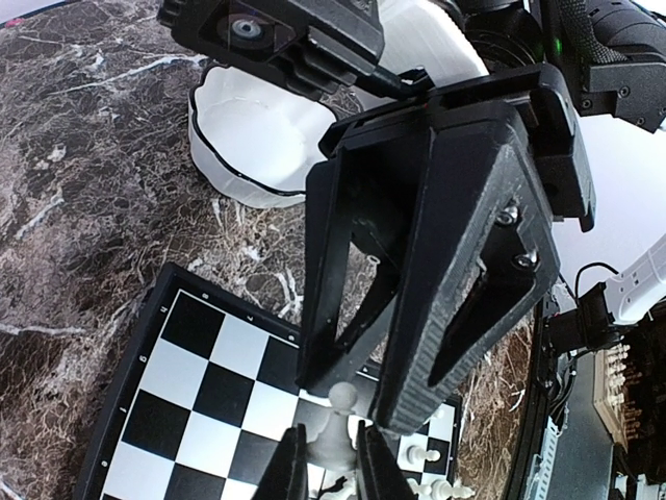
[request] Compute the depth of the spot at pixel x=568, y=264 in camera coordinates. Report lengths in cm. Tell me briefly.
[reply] About 62.3cm.
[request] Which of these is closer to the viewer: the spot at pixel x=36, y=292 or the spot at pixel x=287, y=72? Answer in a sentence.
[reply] The spot at pixel x=287, y=72 is nearer the lens.
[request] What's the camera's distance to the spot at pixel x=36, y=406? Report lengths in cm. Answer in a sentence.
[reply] I'd say 14.0cm.
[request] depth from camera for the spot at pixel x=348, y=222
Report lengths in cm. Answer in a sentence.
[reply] It's roughly 12.0cm from the lens.
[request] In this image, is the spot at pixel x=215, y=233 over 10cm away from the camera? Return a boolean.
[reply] true
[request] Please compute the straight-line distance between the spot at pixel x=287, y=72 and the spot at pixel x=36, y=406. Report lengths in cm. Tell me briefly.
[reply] About 20.7cm apart.
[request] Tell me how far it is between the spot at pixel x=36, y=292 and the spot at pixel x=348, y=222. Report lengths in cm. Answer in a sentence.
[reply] They're about 18.6cm apart.
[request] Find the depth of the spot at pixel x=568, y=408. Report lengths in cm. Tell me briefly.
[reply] About 46.4cm from the camera.
